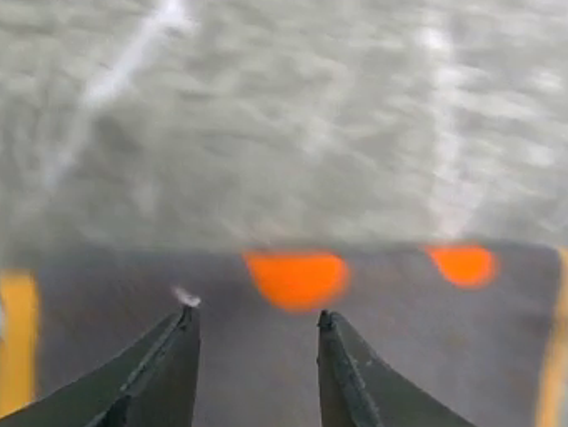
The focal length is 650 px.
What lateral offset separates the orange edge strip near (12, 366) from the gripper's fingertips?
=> Should be 70 mm left.
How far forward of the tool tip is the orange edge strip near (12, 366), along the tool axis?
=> Something like 8 mm.
